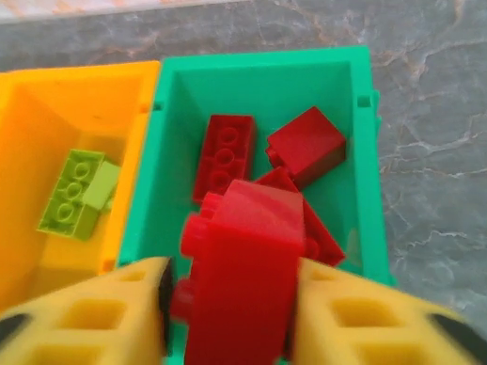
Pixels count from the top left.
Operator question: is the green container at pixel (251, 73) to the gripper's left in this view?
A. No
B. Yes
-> A
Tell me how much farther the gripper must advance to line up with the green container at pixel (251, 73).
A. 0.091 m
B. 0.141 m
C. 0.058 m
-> B
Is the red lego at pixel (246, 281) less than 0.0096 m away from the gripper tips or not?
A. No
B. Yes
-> A
